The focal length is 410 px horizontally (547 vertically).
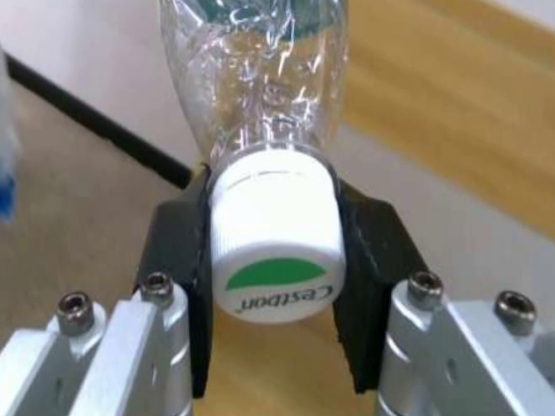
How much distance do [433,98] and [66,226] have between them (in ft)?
2.51

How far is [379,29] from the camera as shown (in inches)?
11.09

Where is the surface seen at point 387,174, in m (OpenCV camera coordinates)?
(0.234, -0.056, 0.921)

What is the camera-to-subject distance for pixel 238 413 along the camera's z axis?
1.652 feet

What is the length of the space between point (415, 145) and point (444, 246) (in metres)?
0.70

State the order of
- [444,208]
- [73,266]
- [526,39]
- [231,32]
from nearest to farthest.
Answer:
[231,32] < [526,39] < [73,266] < [444,208]

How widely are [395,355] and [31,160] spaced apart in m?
1.04

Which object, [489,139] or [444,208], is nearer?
[489,139]

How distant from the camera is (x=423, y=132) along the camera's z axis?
291 mm

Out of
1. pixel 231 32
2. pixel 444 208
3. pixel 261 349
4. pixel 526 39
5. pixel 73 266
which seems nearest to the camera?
pixel 231 32

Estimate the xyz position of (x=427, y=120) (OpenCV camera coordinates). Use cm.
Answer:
(10.0, -4.5, 28.9)

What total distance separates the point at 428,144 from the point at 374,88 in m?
0.05

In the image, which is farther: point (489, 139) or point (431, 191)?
point (431, 191)

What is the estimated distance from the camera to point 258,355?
1.915 ft

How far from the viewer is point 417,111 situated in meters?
0.29

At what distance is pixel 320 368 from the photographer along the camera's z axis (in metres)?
0.62

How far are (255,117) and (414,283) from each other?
60mm

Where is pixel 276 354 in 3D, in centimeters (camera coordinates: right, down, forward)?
(-0.4, 15.9, 60.1)

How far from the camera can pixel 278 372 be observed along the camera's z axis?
57.7 centimetres

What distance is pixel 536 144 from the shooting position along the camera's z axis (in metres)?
0.28

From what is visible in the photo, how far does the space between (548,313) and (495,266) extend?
11.9 centimetres

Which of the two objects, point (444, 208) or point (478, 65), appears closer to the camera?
point (478, 65)

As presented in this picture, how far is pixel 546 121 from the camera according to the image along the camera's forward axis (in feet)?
0.90
